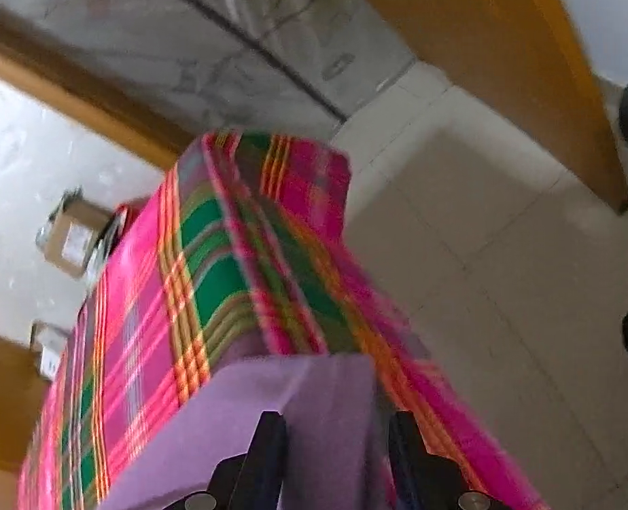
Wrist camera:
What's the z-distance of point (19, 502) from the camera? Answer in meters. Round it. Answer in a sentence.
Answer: Point (19, 502) appears at a camera distance of 0.54 meters.
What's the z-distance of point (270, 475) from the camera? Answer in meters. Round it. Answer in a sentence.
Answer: Point (270, 475) appears at a camera distance of 0.09 meters.
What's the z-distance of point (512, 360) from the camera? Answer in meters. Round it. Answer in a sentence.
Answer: Point (512, 360) appears at a camera distance of 0.77 meters.
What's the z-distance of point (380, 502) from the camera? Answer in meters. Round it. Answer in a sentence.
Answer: Point (380, 502) appears at a camera distance of 0.11 meters.
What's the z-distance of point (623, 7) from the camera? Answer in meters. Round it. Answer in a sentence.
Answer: Point (623, 7) appears at a camera distance of 0.49 meters.
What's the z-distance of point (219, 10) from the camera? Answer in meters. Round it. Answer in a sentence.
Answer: Point (219, 10) appears at a camera distance of 1.21 meters.
